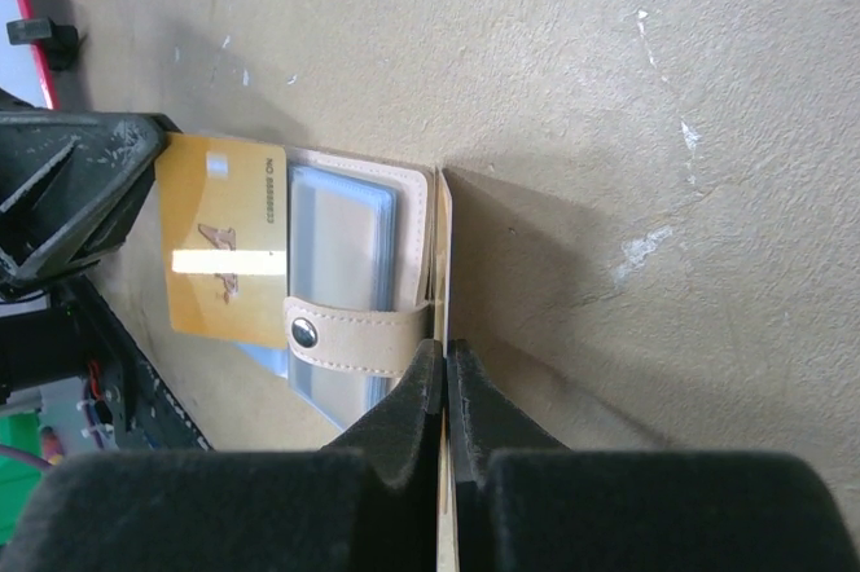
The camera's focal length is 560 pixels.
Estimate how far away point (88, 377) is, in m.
0.485
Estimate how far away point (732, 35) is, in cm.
10.7
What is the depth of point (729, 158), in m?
0.112
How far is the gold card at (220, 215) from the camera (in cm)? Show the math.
Physical size: about 8.2 cm
Edges: (220, 139), (220, 338)
Apparent size = 338 - 139 = 199 px
Depth = focal length * physical size / apparent size = 560 * 8.2 / 199 = 23.1 cm
